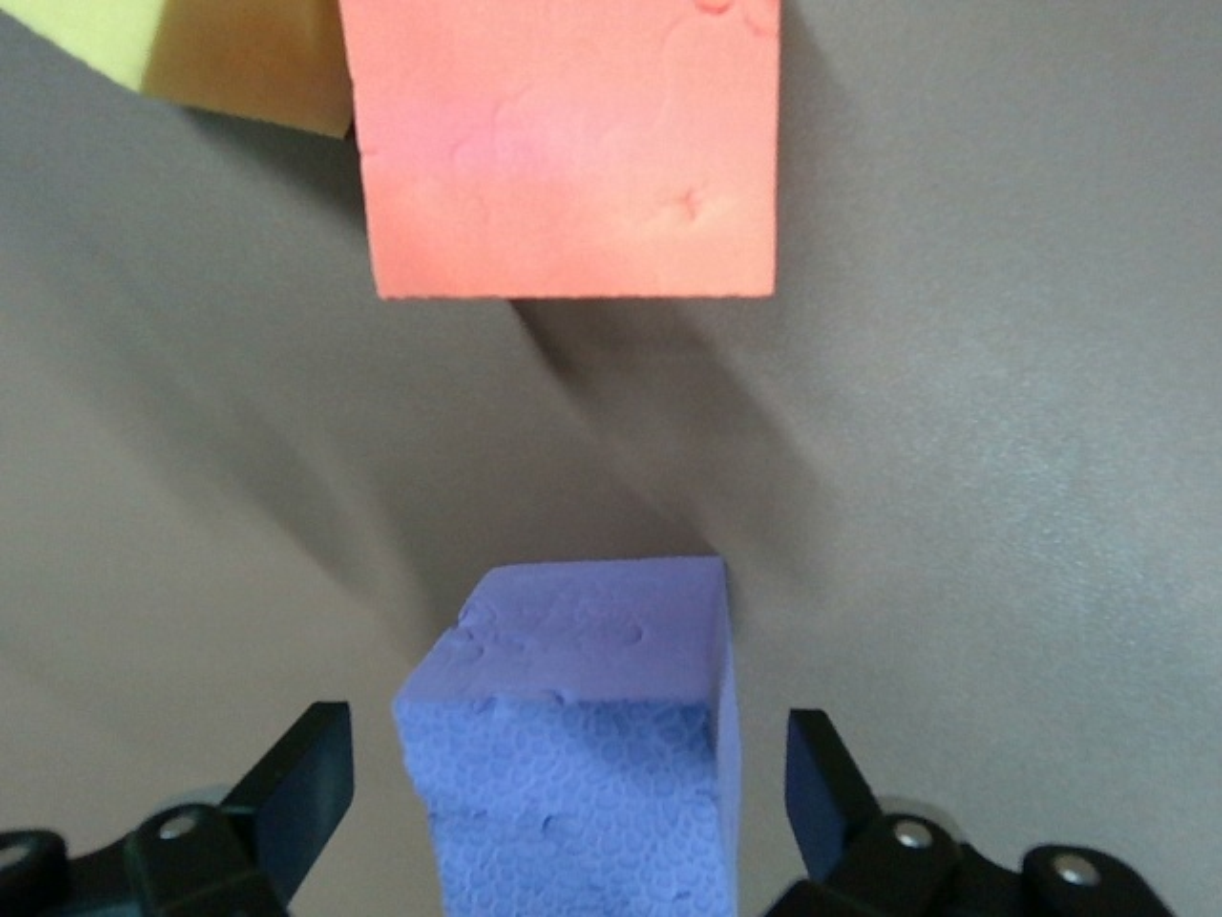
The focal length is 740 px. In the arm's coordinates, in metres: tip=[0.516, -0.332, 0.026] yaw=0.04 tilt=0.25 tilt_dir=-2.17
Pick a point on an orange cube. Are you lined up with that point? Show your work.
Orange cube: at (575, 144)
Spot straight below the gripper: (570, 746)
Error right in the image ~ 0.011 m
Error up in the image ~ 0.120 m
Image right, in the arm's axes = (cos(yaw), sin(yaw)) = (cos(0.04), sin(0.04)) = (0.999, 0.040)
Image up, in the arm's axes = (-sin(yaw), cos(yaw)) = (-0.040, 0.999)
Move = error right * image right + error up * image up = 0.011 * (0.999, 0.040) + 0.120 * (-0.040, 0.999) = (0.006, 0.120) m
Target = tip + move = (0.516, -0.332) + (0.006, 0.120) = (0.522, -0.212) m
Distance to move = sqrt(0.006**2 + 0.120**2) = 0.120 m
Lined up (within 0.02 m)? 0.120 >= 0.02, so no
